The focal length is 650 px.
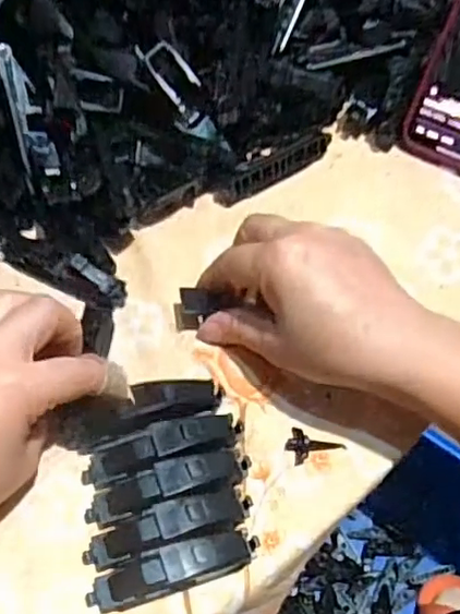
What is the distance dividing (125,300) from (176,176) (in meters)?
0.077

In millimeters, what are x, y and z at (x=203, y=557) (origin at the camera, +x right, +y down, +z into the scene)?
(-12, 114, 277)

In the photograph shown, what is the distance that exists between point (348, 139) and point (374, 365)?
0.203m

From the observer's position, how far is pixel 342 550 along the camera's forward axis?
1.015 m

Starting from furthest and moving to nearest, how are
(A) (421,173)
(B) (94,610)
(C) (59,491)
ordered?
(A) (421,173), (C) (59,491), (B) (94,610)

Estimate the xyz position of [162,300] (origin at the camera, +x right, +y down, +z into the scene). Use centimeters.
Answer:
(-3.9, -0.1, 38.2)

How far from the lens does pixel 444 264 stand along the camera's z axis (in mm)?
402

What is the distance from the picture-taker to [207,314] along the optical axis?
1.189ft

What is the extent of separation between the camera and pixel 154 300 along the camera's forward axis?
382mm

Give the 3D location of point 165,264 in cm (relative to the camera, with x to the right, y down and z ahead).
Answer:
(-3.8, -2.1, 39.4)

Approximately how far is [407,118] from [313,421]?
214mm

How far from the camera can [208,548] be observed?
0.280 meters

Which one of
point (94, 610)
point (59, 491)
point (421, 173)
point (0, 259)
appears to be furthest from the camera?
point (421, 173)

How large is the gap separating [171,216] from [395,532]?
813mm

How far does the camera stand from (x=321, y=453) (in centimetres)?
33.0

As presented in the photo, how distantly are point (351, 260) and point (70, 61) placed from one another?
19.6cm

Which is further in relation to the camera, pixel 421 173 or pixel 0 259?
pixel 421 173

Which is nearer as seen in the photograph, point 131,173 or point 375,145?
point 131,173

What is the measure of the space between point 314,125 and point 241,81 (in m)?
0.052

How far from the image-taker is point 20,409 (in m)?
0.275

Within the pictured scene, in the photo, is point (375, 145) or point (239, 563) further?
point (375, 145)

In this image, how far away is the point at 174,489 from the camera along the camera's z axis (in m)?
0.294

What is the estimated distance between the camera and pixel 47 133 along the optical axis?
39.6 centimetres
